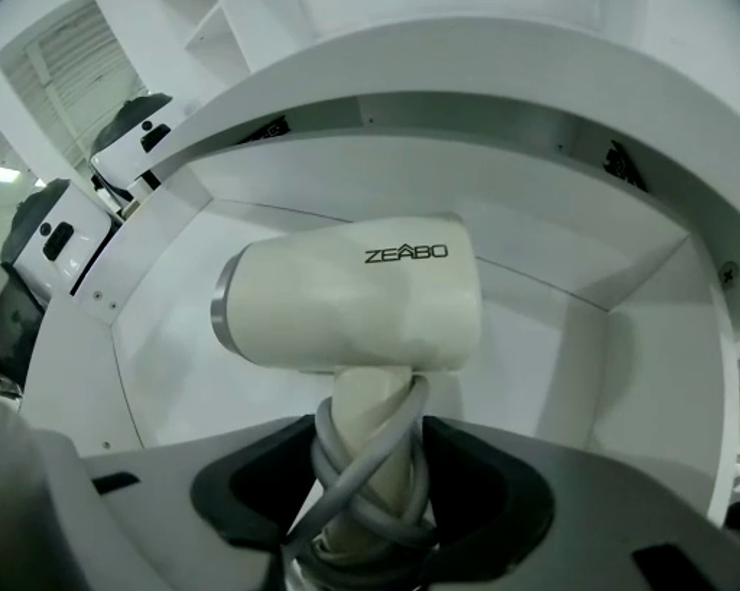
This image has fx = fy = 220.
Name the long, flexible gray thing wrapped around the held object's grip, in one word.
Cord
Give the depth of the dryer at 347,308 relative to the camera. A rough figure will do.
9 cm
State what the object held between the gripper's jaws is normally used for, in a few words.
Drying hair
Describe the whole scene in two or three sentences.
A gripper with black jaw pads is holding a cream-colored hair dryer marked ZEABO by its handle, which has a gray cord wound around it. Behind it is an open white drawer or box-like compartment. White and black devices and white shelving are visible toward the upper left.
What's the camera's distance to the surface at 480,356? A rough figure will do.
12 cm
what is distance of the surface at 272,392 to the camera
A rough figure will do.
14 cm
